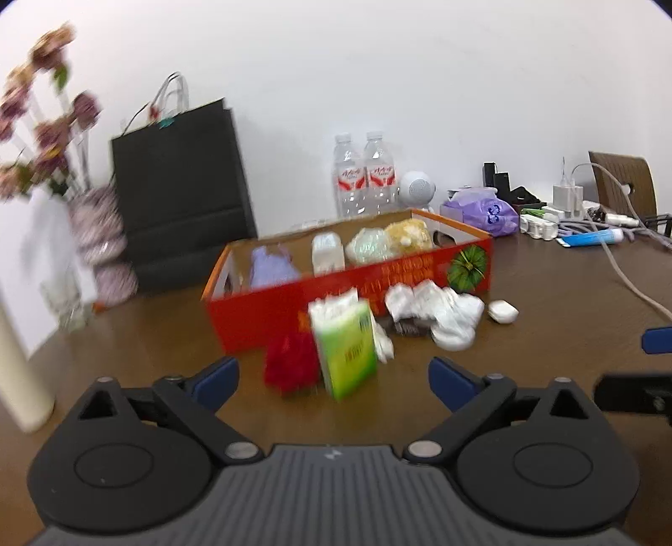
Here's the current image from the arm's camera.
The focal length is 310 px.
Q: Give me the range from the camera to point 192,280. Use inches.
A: roughly 21.2 in
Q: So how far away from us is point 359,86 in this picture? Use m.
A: roughly 0.574 m
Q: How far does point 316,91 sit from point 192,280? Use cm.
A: roughly 45.4 cm
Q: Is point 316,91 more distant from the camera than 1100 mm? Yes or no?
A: no
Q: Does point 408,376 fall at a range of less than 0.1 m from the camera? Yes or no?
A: no
